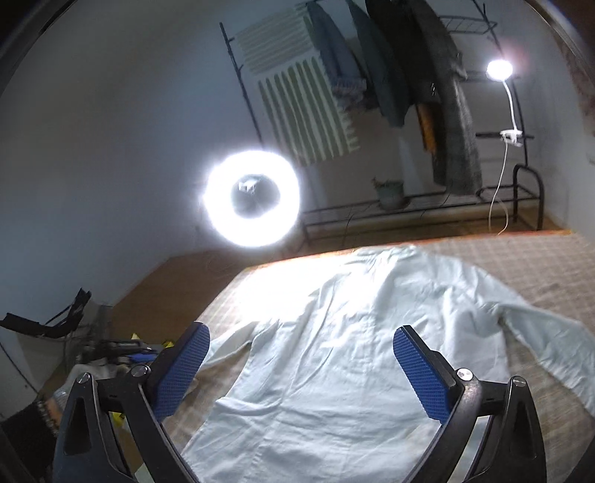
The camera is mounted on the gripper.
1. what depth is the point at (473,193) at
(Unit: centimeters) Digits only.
66.3
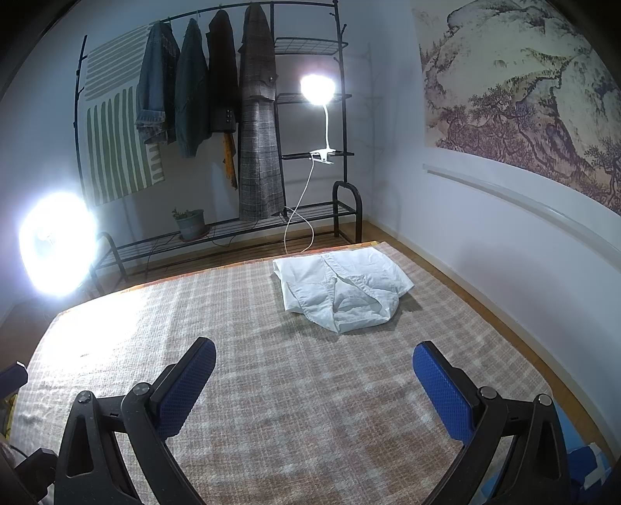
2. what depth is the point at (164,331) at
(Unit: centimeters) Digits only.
40.4
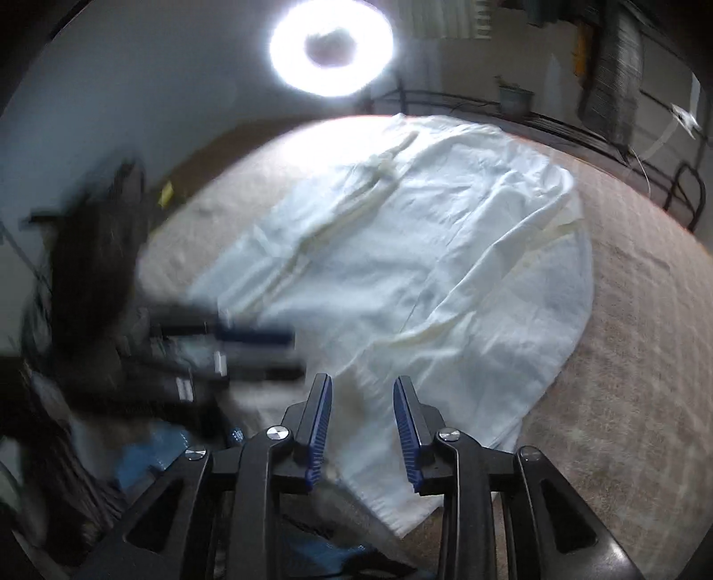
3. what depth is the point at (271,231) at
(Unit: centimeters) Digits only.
32.0
